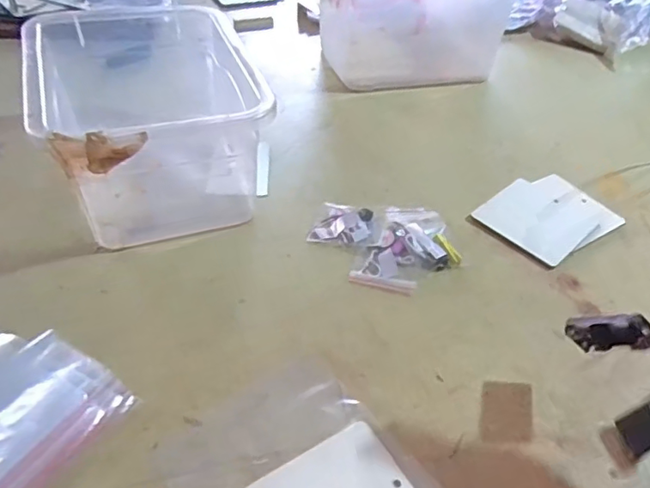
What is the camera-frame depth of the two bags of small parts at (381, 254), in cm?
51.0
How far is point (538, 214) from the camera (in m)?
0.57
